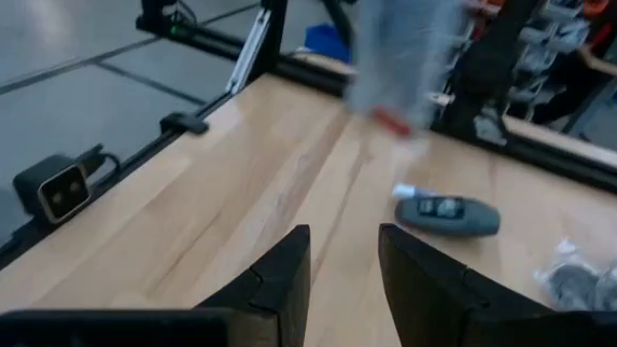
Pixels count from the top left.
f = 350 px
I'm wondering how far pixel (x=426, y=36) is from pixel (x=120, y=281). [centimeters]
29.6 cm

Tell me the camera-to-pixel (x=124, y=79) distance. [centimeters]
221.7 cm

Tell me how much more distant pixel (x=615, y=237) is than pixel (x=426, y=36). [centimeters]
37.6 cm

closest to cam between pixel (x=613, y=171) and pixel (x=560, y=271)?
pixel (x=560, y=271)

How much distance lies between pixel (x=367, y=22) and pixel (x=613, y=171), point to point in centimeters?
69.6 cm

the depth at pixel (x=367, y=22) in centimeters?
11.3 cm

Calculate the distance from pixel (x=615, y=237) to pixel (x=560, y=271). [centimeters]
17.7 cm

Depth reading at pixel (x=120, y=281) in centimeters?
28.5 cm

